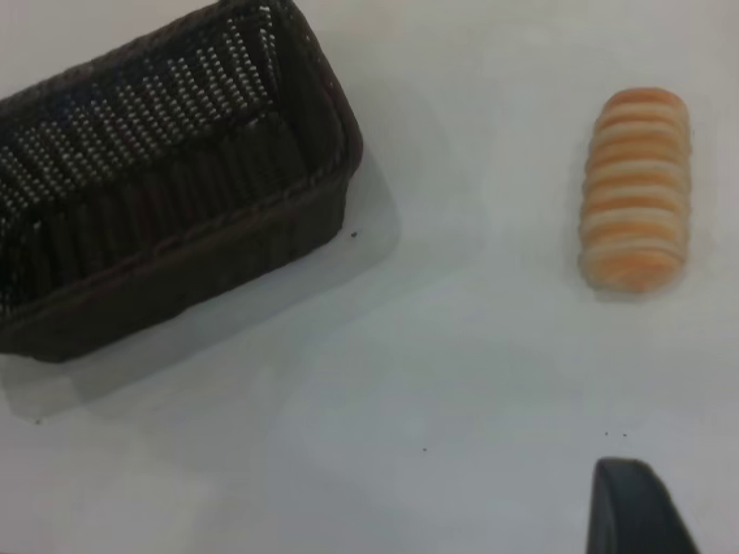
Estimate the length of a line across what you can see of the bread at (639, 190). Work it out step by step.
Physical span ≈ 6.3 cm
Edge pixels: (583, 186), (690, 195)
Span in the image = √((690 - 583)² + (195 - 186)²) = 107 px
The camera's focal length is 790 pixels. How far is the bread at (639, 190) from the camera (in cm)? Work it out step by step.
Distance = focal length · physical span / span in the image = 790 · 6.3 / 107 = 46.5 cm
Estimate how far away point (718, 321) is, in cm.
46.3
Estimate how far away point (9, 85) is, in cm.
72.6
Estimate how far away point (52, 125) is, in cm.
55.0
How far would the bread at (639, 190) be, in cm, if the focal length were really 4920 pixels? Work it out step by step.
Distance = focal length · physical span / span in the image = 4920 · 6.3 / 107 = 289.7 cm
